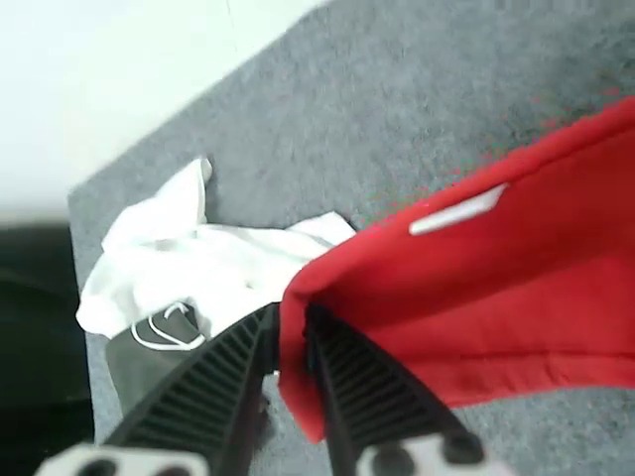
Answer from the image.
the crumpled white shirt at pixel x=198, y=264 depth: 408mm
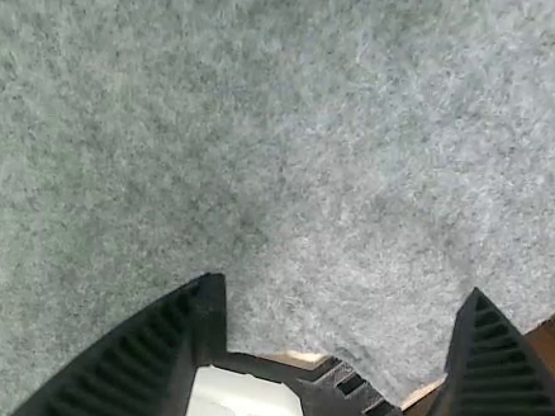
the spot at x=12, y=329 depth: 209mm
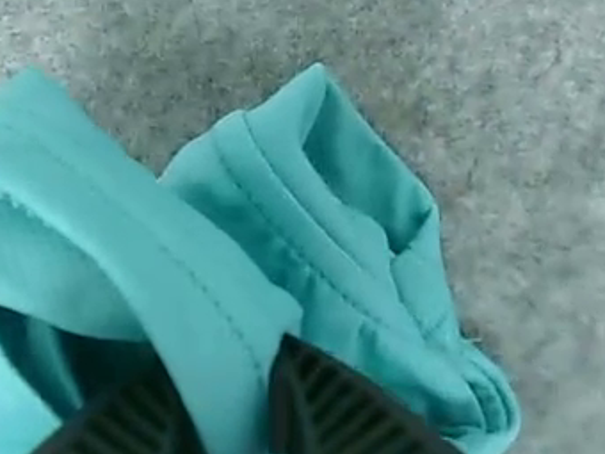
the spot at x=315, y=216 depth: 164mm
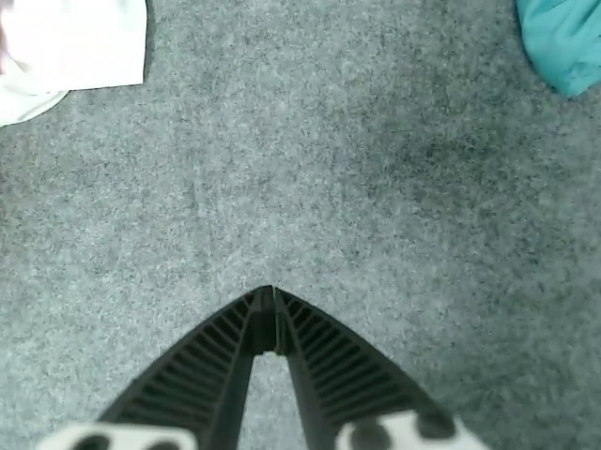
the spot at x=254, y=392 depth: 242mm
